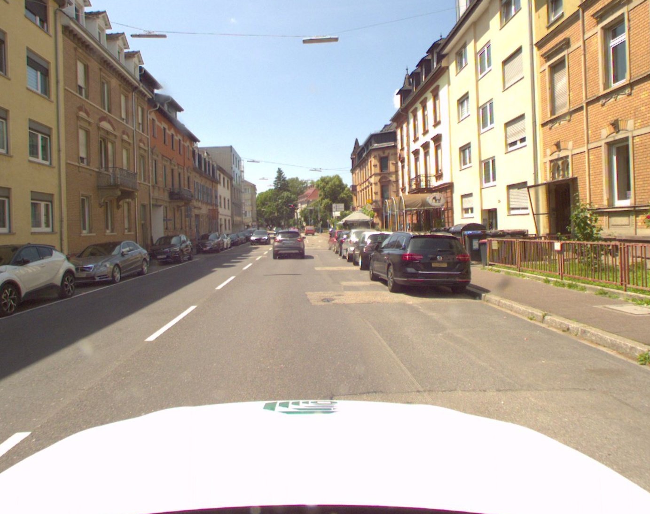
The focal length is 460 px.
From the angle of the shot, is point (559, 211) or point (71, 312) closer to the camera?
point (71, 312)

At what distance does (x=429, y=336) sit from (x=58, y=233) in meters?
17.8

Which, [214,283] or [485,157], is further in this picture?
[485,157]

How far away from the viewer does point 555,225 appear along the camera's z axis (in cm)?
1714

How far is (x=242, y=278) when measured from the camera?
579 inches

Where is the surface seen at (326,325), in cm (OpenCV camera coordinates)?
(-1, 107, 744)

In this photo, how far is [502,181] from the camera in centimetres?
2126

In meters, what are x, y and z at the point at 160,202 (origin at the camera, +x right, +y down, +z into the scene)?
(-12.47, -4.03, 33.29)

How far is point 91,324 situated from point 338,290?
19.3 feet

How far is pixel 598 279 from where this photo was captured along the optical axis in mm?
10816

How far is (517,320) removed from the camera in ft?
25.7

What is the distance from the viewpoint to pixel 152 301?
34.3ft

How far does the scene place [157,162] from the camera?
1286 inches

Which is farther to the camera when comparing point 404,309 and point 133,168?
point 133,168

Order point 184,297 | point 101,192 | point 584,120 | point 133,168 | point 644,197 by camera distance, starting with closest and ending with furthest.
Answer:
1. point 184,297
2. point 644,197
3. point 584,120
4. point 101,192
5. point 133,168

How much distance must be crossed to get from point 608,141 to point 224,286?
1177 cm

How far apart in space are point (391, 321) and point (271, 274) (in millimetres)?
8608

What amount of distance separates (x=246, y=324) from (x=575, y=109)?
44.3ft

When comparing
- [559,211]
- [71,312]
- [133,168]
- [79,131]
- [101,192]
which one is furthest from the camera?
[133,168]

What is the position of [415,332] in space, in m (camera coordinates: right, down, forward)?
(1.31, 1.09, 6.97)

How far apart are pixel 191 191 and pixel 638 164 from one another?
110ft

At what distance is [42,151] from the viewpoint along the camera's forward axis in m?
18.1

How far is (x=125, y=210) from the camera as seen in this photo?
26786 millimetres
